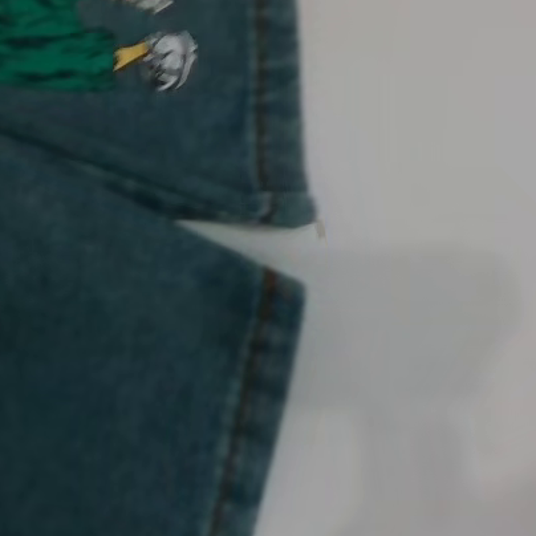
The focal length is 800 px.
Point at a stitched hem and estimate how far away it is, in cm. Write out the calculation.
Location: (266, 378)
Edges: (226, 448), (270, 458)
Size in pixels = √((270 − 226)² + (458 − 448)²) = 45 px
Real size ≈ 1.4 cm
Distance = focal length × real size / size in pixels = 800 × 1.4 / 45 = 24.9 cm
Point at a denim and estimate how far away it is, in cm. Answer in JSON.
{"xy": [9, 388], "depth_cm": 24.2}
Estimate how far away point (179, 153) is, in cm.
25.7
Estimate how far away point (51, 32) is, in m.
0.27
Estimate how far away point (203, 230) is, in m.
0.27
